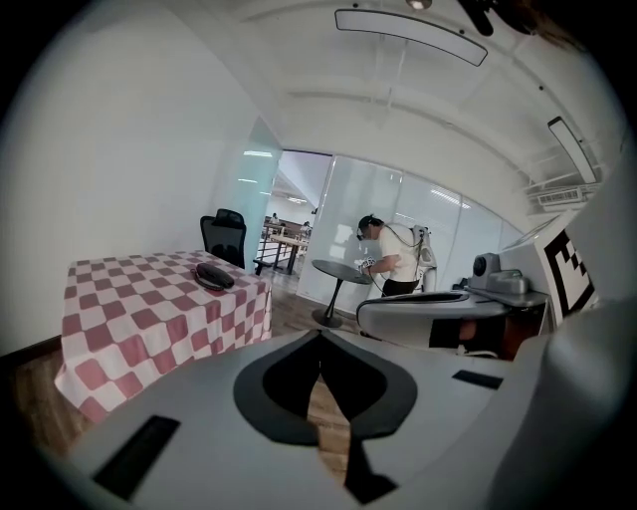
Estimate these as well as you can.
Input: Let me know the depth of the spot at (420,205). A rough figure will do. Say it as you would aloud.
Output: one hundred ninety-nine centimetres
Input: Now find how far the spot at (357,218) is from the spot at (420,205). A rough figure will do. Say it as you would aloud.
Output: one hundred one centimetres
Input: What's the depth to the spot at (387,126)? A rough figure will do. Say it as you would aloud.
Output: one hundred eighty-four centimetres
